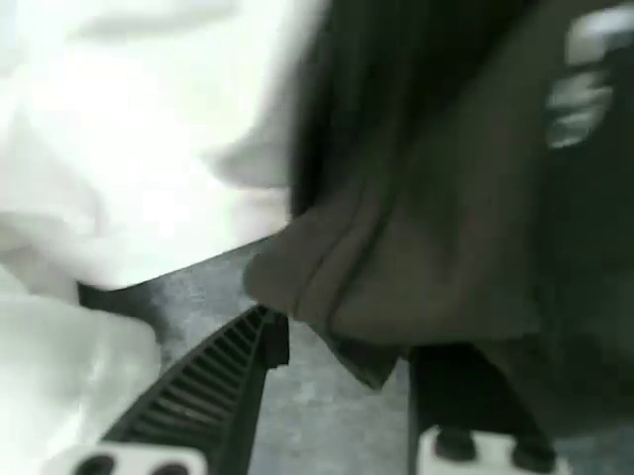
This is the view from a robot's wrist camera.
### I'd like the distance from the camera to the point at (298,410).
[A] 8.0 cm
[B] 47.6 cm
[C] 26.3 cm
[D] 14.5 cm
[D] 14.5 cm

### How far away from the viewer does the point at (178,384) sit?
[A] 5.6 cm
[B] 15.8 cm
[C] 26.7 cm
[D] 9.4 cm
[D] 9.4 cm

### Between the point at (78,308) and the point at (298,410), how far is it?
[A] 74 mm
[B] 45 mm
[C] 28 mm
[A] 74 mm

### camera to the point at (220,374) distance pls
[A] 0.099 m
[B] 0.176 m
[A] 0.099 m

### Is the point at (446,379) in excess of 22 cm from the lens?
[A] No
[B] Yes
[A] No

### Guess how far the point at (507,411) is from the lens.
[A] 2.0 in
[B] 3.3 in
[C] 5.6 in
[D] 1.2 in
[B] 3.3 in

